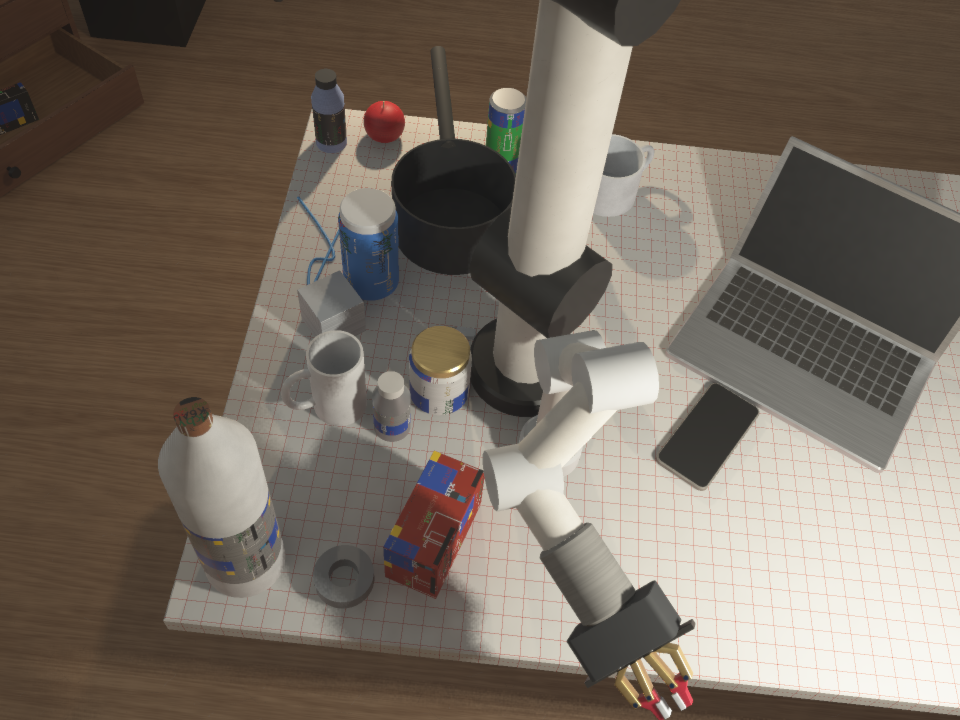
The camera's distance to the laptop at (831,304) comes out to 1.3 metres.
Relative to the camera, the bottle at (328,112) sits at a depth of 1.4 metres.
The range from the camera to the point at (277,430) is 1.1 metres.
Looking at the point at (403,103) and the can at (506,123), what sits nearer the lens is the can at (506,123).
